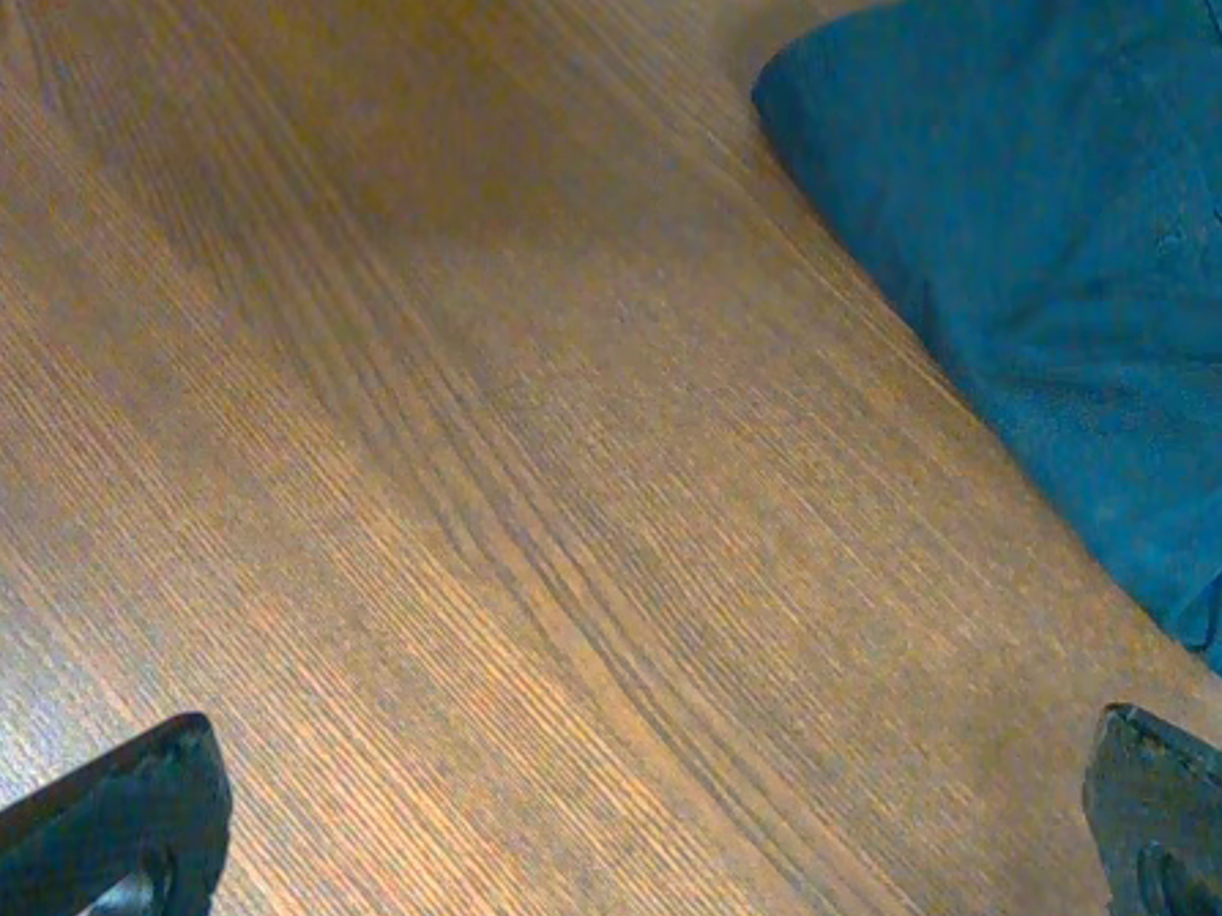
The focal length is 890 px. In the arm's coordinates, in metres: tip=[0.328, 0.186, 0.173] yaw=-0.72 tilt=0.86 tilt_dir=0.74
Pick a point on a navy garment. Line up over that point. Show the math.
Navy garment: pixel (1204, 277)
Going straight down, the gripper lands at: (577, 796)
Gap right in the picture ≈ 0.216 m
Gap up in the picture ≈ 0.178 m
Picture right, in the arm's axes = (cos(yaw), sin(yaw)) = (cos(-0.72), sin(-0.72)) = (0.752, -0.659)
Picture up, in the arm's axes = (-sin(yaw), cos(yaw)) = (0.659, 0.752)
Move = gap right * picture right + gap up * picture up = 0.216 * (0.752, -0.659) + 0.178 * (0.659, 0.752) = (0.280, -0.008) m
Goal = tip + move = (0.328, 0.186) + (0.280, -0.008) = (0.608, 0.178) m
Length of the move = sqrt(0.280^2 + (-0.008)^2) = 0.280 m
Lined up to begin with (within 0.02 m)? 0.280 >= 0.02, so no
